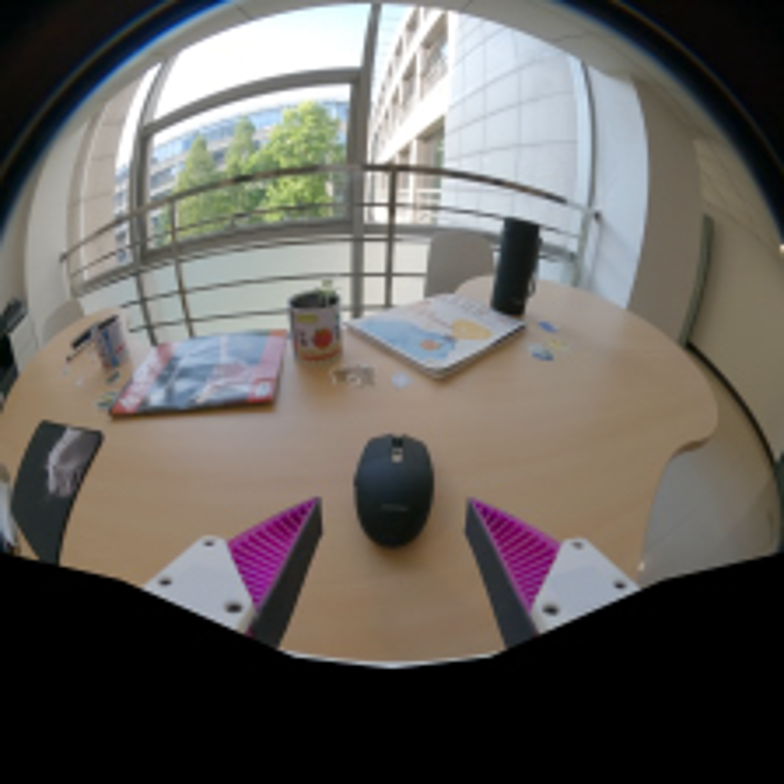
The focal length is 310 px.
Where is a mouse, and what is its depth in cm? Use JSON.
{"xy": [393, 484], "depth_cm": 22.0}
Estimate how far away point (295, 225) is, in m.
1.47
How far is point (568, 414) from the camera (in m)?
0.35
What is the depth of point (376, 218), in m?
1.50
